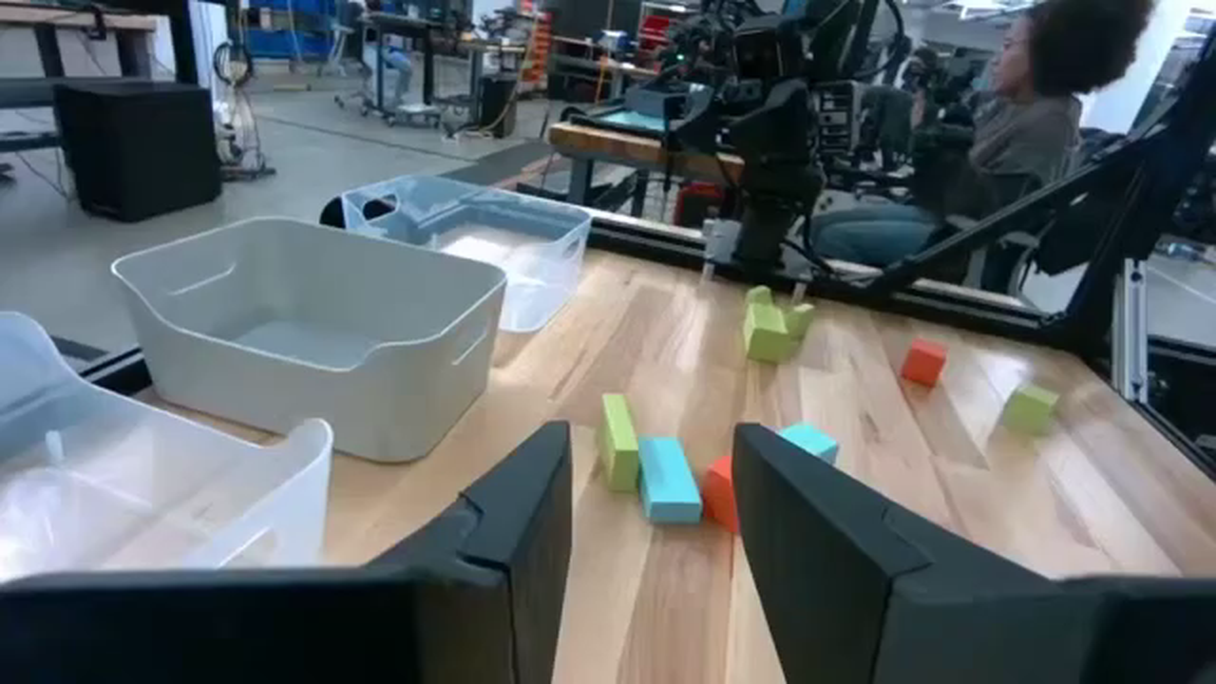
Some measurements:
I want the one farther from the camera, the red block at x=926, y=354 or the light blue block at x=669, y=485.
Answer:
The red block is further.
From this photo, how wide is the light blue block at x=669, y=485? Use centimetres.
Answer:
I'd put it at 3.1 cm.
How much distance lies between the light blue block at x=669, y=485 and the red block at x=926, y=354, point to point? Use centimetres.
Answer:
They're about 32.8 cm apart.
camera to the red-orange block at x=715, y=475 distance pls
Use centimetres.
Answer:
Depth: 33.9 cm.
